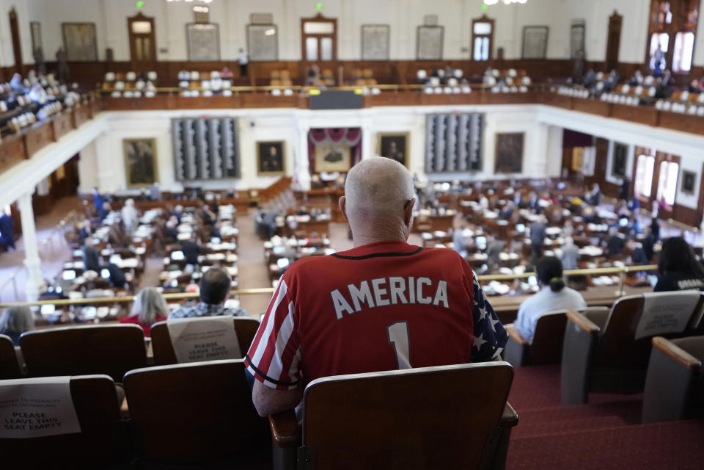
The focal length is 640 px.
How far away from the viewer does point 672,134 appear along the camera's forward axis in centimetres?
1675

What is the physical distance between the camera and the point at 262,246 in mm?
17906

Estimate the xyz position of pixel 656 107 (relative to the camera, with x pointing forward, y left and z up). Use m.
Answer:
(17.33, -8.30, 3.46)

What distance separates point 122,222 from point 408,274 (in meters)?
17.2

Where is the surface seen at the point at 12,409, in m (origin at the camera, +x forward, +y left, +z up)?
(2.72, 1.45, -0.75)

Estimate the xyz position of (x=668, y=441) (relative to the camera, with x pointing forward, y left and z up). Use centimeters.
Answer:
(324, -161, -105)

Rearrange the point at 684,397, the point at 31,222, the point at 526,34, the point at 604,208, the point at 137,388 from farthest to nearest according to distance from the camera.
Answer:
1. the point at 526,34
2. the point at 604,208
3. the point at 31,222
4. the point at 684,397
5. the point at 137,388

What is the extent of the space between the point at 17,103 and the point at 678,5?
65.6 feet

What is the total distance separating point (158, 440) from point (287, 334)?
51.1 inches

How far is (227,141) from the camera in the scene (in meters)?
23.7

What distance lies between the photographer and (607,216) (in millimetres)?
18562

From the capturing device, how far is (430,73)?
26.2 metres

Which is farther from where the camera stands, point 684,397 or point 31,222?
point 31,222

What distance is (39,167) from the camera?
13.9 meters

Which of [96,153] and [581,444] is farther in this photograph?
[96,153]

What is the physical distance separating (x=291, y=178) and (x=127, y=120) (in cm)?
619

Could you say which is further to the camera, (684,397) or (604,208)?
(604,208)

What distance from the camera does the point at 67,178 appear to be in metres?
23.2

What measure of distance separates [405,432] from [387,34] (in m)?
25.4

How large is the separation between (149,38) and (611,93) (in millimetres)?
16794

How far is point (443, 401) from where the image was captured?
2086mm

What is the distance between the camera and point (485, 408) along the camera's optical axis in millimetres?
2148

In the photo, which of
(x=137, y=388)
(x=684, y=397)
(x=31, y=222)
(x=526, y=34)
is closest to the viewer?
(x=137, y=388)
